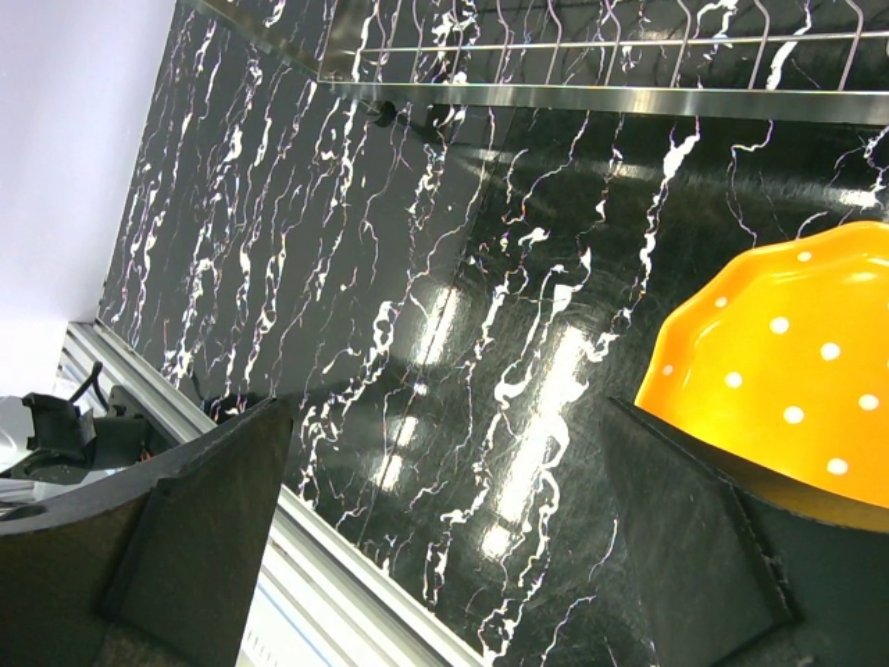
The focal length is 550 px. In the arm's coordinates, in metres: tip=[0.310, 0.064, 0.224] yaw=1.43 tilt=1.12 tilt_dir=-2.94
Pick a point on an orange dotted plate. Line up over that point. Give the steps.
Orange dotted plate: at (792, 375)
Where the gripper would land: (651, 412)
Offset right in the picture ≈ 0.074 m
Offset up in the picture ≈ 0.018 m
Picture right, in the arm's axes = (cos(yaw), sin(yaw)) = (cos(1.43), sin(1.43)) = (0.140, 0.990)
Picture up, in the arm's axes = (-sin(yaw), cos(yaw)) = (-0.990, 0.140)
Move = offset right × picture right + offset up × picture up = 0.074 × (0.140, 0.990) + 0.018 × (-0.990, 0.140) = (-0.007, 0.076) m
Target = tip + move = (0.310, 0.064) + (-0.007, 0.076) = (0.303, 0.140) m
Length of the move = √((-0.007)² + 0.076²) = 0.076 m
Lined up before moving (within 0.02 m)? 0.076 ≥ 0.02, so no
